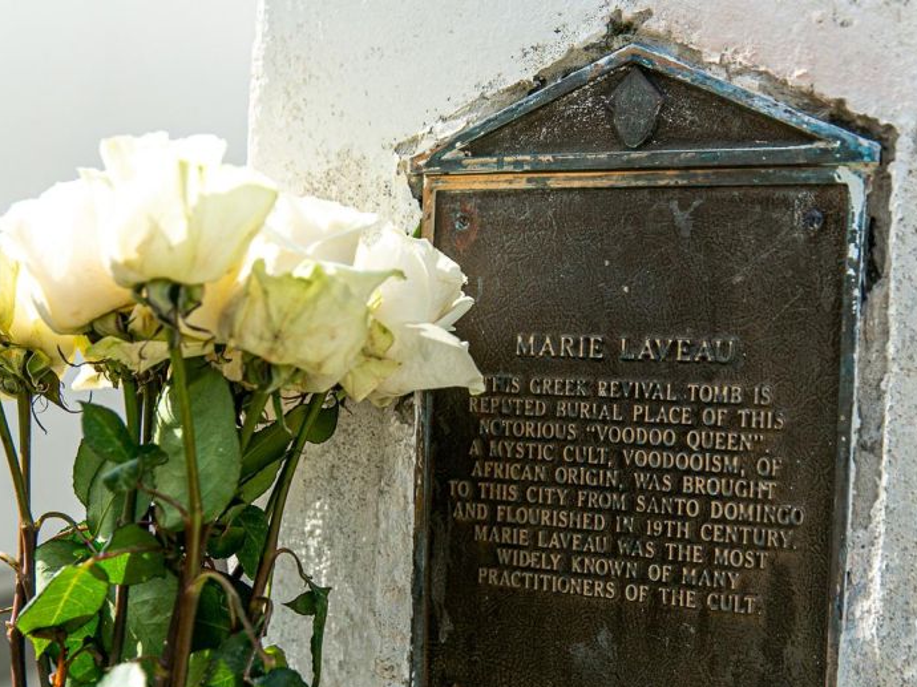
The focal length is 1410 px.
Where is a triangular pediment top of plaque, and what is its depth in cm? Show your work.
Location: (646, 124)
Edges: (419, 160), (873, 144)
Size in pixels = √((873 - 419)² + (160 - 144)²) = 454 px
Actual size ≈ 25.6 cm
Depth = focal length · actual size / size in pixels = 1410 · 25.6 / 454 = 79.5 cm
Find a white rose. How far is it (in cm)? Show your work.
Location: (176, 209)
Edges: (83, 178), (262, 222)
Size in pixels = √((262 - 83)² + (222 - 178)²) = 184 px
Actual size ≈ 8.1 cm
Depth = focal length · actual size / size in pixels = 1410 · 8.1 / 184 = 62.1 cm
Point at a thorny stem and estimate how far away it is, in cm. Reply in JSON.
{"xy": [24, 529], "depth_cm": 73.3}
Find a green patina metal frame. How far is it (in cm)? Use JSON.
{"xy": [650, 170], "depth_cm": 78.9}
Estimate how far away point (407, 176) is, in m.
0.851
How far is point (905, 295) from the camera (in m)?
0.749
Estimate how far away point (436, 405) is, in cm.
83.3
